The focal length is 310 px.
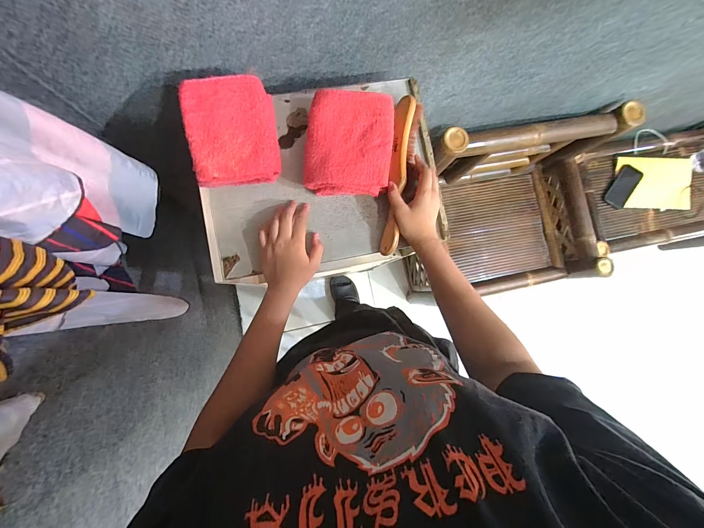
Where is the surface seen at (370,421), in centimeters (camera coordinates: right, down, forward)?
(1.5, 12.9, 25.4)

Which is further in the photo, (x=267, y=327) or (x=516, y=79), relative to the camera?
(x=516, y=79)

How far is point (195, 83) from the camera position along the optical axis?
43.7 centimetres

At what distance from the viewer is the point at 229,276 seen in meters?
0.505

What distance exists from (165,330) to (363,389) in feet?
2.085

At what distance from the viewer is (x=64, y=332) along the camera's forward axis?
17.76 inches

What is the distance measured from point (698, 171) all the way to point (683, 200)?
0.111m

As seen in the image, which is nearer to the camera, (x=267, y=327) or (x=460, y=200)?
(x=267, y=327)

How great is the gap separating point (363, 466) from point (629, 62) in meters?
0.980

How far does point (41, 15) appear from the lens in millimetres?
361

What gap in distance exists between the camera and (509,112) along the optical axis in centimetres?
83.4

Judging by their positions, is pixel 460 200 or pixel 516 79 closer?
pixel 516 79

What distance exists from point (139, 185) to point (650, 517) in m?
0.648

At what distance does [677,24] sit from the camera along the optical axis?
23.59 inches

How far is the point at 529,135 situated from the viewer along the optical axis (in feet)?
2.814

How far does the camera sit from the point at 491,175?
1140mm

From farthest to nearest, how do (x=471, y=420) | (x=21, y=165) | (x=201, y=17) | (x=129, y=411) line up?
(x=129, y=411) > (x=201, y=17) > (x=21, y=165) > (x=471, y=420)

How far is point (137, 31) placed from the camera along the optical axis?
1.319ft

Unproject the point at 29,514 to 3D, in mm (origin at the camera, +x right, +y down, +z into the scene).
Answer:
(-375, 292, 360)

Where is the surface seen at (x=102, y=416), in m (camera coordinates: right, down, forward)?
(-0.399, 0.244, 0.495)

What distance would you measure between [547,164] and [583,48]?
57.8cm

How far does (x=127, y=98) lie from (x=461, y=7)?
551mm

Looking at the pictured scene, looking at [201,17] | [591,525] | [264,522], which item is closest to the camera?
[591,525]
